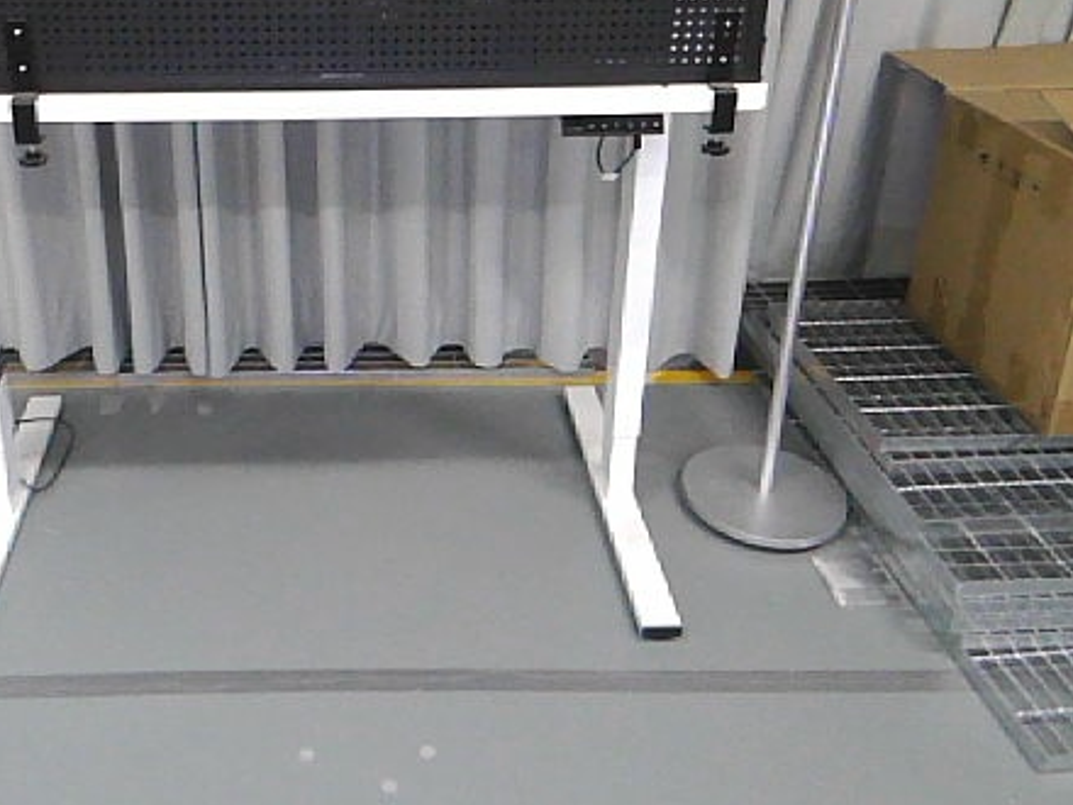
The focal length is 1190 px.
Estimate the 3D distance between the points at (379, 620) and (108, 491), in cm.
58.5
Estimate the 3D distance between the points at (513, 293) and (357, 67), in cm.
105.1
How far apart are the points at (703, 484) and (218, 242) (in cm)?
100.8
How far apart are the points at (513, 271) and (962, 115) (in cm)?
86.9
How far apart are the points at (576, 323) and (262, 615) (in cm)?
94.5
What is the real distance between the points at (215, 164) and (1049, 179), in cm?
141.6
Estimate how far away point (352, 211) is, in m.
2.35
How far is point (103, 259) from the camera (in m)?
2.35
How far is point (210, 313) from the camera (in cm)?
235.3
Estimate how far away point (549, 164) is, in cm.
230.3
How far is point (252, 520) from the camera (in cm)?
206.2
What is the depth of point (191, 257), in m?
2.35
